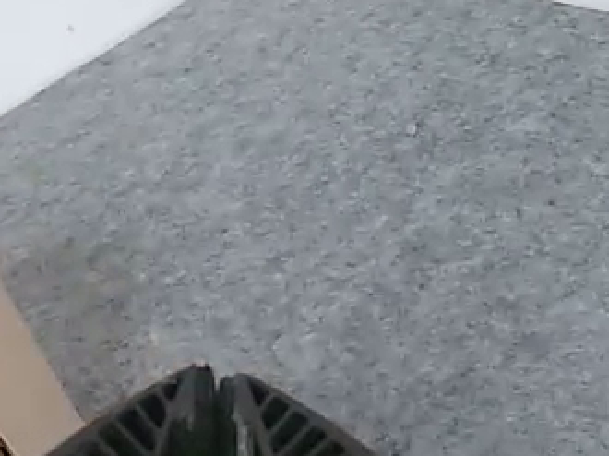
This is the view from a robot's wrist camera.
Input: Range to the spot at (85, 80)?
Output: 545 millimeters
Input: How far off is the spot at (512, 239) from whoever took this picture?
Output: 367 millimeters
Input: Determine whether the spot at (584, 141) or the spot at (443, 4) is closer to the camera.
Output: The spot at (584, 141)
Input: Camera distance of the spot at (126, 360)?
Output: 360 millimeters
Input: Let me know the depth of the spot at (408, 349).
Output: 335 millimeters
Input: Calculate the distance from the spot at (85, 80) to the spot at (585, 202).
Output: 330 millimeters
